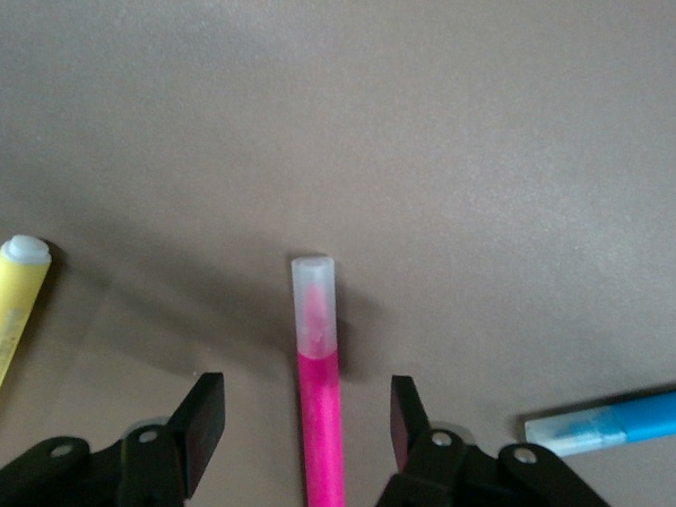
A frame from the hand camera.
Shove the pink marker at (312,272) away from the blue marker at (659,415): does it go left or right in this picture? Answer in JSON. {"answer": "left"}
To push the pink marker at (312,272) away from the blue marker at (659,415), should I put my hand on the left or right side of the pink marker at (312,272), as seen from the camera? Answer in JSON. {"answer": "right"}
